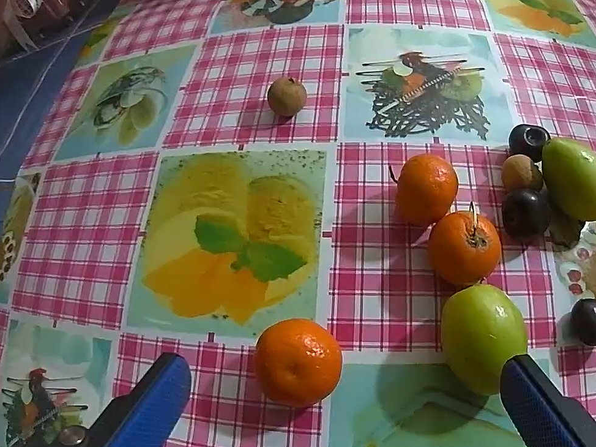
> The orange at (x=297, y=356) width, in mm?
38 millimetres
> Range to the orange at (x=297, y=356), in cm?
14.9 centimetres
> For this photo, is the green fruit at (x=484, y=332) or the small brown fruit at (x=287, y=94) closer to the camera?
the green fruit
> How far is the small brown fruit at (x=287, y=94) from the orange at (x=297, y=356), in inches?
6.2 inches
